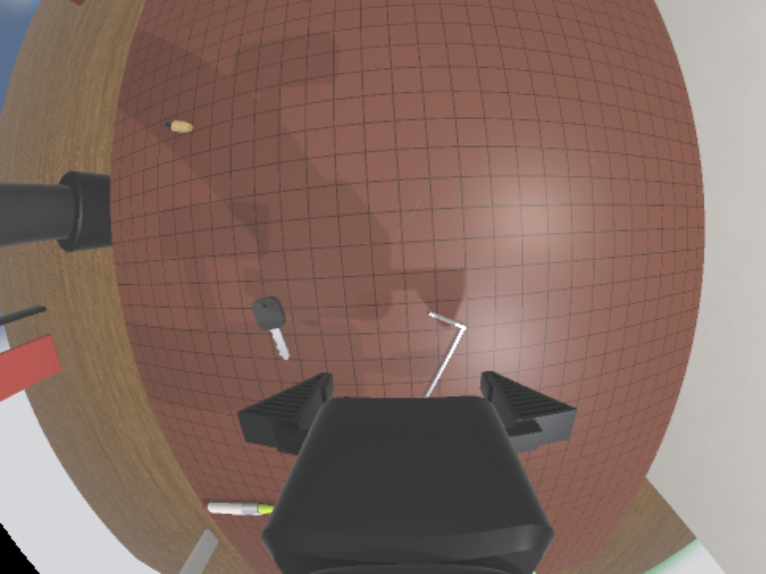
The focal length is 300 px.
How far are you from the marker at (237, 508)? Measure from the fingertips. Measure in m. 0.294
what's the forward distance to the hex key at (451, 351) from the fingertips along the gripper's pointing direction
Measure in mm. 45
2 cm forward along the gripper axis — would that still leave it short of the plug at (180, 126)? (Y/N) Y
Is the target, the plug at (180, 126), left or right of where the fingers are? left
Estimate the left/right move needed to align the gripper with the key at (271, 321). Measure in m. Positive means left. +0.096
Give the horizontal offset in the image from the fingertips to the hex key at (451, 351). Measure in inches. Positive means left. -1.2
